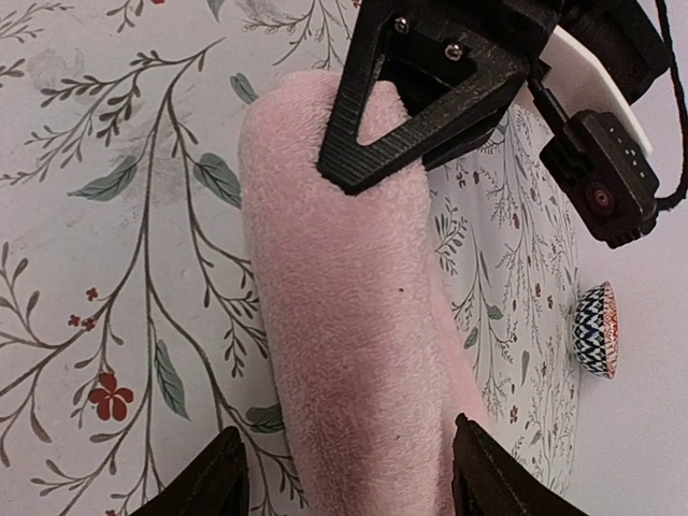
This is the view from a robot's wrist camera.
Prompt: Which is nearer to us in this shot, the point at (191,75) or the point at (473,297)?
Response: I'd say the point at (191,75).

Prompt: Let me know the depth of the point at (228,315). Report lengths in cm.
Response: It's about 12.8 centimetres away.

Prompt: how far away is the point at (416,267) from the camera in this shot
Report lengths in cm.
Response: Somewhere near 10.8 centimetres.

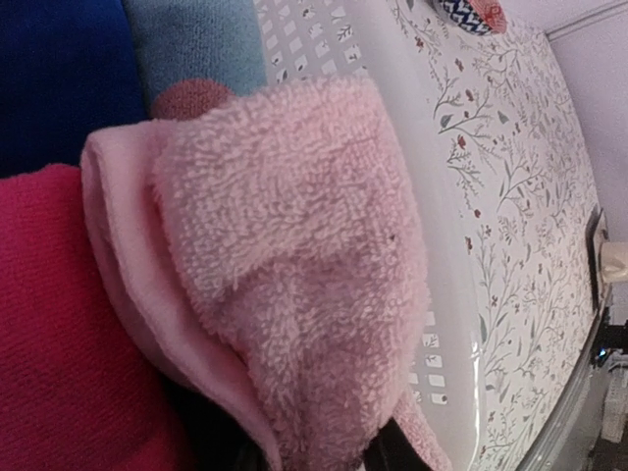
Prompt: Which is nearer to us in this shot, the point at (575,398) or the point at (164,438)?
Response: I'd say the point at (164,438).

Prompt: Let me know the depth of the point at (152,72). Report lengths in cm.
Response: It's about 12.1 centimetres away.

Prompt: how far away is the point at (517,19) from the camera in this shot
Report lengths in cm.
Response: Somewhere near 50.9 centimetres.

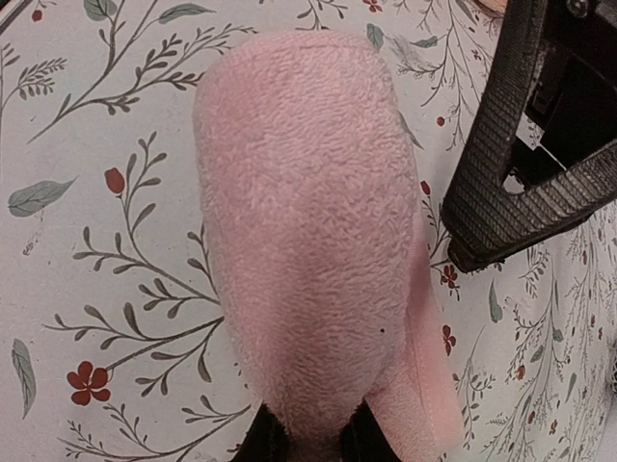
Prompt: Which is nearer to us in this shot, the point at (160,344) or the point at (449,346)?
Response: I'd say the point at (160,344).

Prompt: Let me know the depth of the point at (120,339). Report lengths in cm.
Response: It's about 10.2 centimetres away.

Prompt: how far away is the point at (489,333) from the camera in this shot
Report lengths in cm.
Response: Somewhere near 17.6 centimetres.

